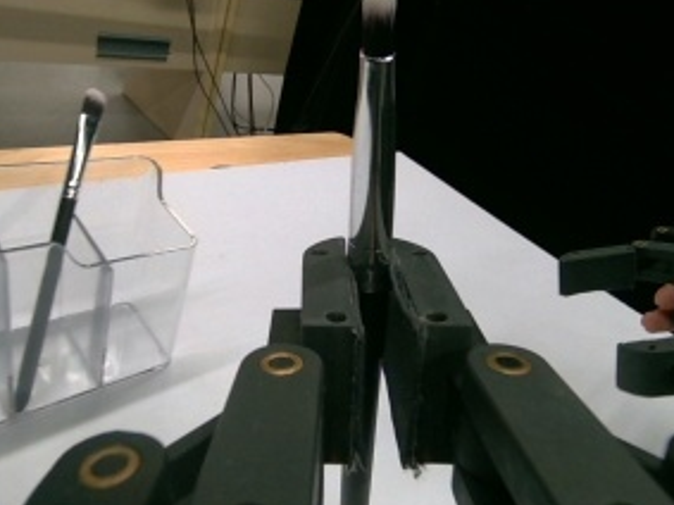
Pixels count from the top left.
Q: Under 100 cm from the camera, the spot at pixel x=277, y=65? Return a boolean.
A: False
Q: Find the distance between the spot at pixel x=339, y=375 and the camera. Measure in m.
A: I'd say 0.079 m.
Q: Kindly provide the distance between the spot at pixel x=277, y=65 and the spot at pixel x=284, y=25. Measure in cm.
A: Roughly 14.1 cm in a straight line.
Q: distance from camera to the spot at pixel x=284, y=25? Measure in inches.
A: Around 68.9 in.
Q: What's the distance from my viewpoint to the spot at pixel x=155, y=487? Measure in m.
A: It's about 0.053 m away.
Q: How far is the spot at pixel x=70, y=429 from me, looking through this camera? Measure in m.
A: Approximately 0.239 m.
